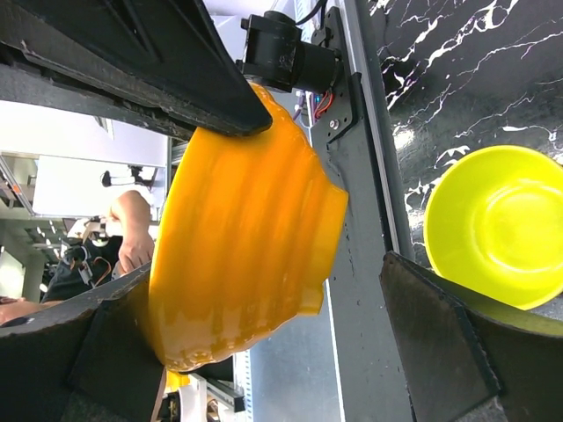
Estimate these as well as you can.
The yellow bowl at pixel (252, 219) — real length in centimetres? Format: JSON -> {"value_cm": 9.1}
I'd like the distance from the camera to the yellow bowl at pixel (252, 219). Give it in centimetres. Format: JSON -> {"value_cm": 10.5}
